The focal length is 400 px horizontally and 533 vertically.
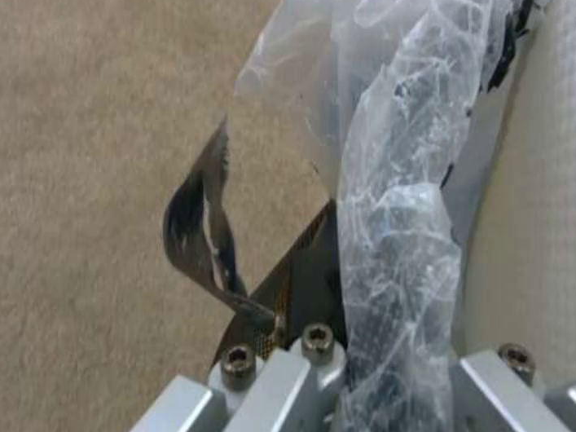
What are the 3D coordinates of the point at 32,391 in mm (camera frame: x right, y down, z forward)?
(-241, 125, 380)

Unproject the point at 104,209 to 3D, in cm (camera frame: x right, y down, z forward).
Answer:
(-21.1, -0.6, 47.2)

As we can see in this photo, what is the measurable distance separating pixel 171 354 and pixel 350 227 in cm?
36.6

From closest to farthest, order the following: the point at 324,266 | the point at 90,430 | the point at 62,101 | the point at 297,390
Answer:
the point at 297,390, the point at 324,266, the point at 90,430, the point at 62,101

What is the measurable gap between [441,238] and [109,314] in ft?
1.331

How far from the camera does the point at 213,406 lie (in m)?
0.085

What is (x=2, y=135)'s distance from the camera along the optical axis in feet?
1.564

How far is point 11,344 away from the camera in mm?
391

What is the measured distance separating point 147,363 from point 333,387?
368 mm

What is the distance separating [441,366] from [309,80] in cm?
8.8

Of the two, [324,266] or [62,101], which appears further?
[62,101]

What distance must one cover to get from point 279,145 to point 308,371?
19.50 inches

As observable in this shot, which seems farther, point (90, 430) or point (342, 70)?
point (90, 430)

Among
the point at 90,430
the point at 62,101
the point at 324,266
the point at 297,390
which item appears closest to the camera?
the point at 297,390

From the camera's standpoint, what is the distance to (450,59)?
0.372 ft

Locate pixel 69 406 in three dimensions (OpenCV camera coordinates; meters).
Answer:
(-0.209, 0.137, 0.384)

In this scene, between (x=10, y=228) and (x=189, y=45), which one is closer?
(x=10, y=228)

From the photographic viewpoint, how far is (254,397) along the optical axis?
8.3 centimetres

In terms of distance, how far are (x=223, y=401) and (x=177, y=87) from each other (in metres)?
0.536

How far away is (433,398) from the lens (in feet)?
0.295

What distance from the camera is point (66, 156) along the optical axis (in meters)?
0.486

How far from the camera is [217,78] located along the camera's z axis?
0.607 m

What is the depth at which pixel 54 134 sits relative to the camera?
0.492 m
